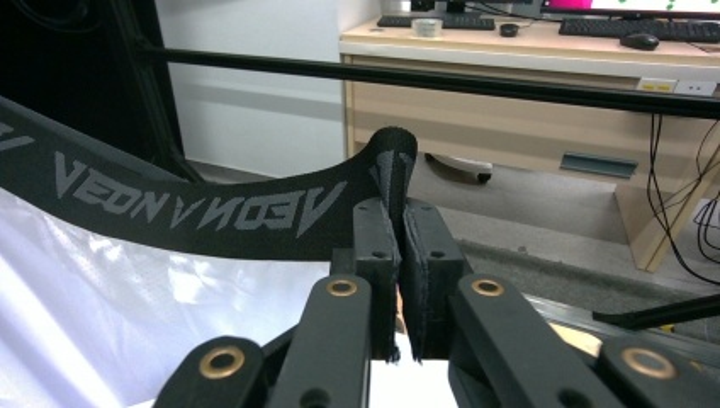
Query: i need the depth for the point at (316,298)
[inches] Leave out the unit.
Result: 2.6
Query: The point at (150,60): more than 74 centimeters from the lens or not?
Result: Yes
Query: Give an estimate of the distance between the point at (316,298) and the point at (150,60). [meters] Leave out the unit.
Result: 1.537
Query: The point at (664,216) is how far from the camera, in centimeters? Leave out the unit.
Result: 120.2
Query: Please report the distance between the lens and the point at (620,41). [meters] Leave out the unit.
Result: 1.102
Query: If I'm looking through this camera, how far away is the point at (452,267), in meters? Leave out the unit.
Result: 0.076
